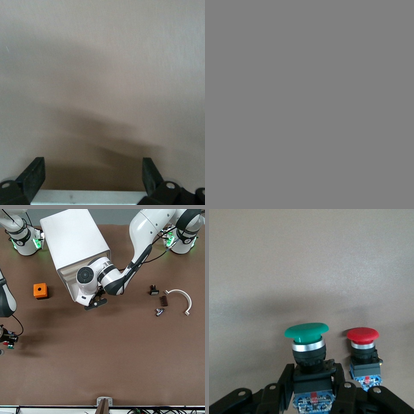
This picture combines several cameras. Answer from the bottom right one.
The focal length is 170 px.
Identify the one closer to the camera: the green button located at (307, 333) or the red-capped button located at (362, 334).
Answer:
the green button
